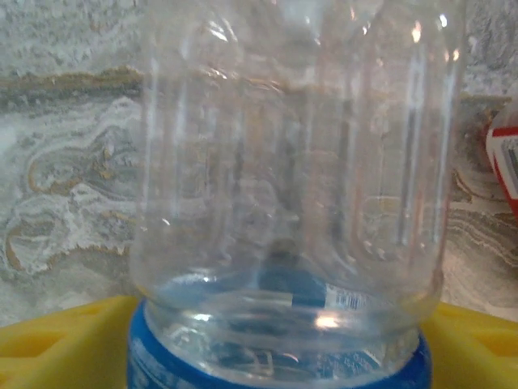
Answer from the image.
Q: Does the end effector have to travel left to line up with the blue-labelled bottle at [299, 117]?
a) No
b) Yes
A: a)
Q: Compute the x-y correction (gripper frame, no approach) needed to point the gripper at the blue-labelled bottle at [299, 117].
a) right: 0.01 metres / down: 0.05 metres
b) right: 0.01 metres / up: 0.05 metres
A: b)
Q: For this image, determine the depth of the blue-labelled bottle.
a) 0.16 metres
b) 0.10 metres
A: b)
